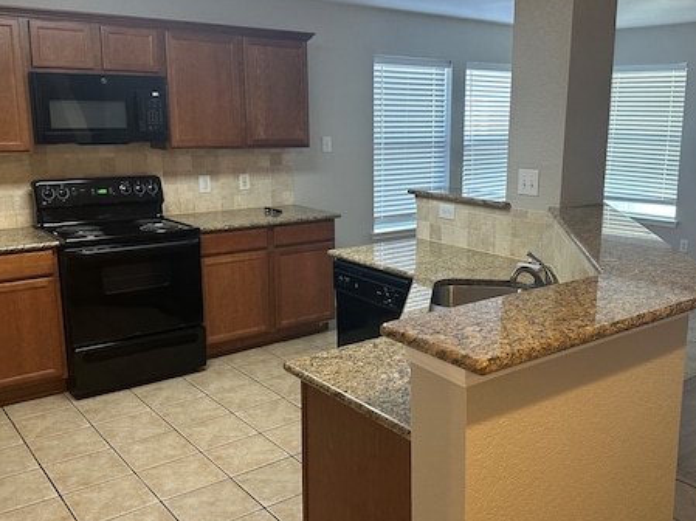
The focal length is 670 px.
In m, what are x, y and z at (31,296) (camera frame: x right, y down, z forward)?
(-1.69, 0.20, 3.73)

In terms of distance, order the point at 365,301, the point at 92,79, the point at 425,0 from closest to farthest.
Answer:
1. the point at 365,301
2. the point at 92,79
3. the point at 425,0

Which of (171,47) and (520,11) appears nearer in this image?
(520,11)

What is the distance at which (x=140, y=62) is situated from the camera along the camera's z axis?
414cm

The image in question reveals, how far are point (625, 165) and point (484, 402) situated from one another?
6.21 meters

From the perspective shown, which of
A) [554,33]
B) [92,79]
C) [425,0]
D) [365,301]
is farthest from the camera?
[425,0]

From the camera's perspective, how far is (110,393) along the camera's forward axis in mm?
3978

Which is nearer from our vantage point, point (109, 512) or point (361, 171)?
point (109, 512)

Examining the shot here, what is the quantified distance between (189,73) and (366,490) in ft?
10.9

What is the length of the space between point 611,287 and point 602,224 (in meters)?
1.02

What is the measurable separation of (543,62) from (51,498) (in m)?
2.77

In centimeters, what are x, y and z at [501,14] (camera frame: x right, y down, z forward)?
(132, -212, 568)

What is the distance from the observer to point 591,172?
114 inches

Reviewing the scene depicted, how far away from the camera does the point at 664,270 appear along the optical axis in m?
1.67

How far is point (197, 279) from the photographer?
4205 mm

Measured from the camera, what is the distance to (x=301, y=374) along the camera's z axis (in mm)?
1825

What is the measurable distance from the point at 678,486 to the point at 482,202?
1548 millimetres

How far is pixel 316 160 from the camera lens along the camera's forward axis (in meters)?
5.32

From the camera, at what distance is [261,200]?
5.07 metres

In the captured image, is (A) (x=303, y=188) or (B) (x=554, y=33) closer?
(B) (x=554, y=33)

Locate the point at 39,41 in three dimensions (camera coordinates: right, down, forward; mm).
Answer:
(-1695, -1211, 3828)

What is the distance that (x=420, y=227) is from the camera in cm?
376

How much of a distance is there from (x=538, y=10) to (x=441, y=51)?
3.23 metres
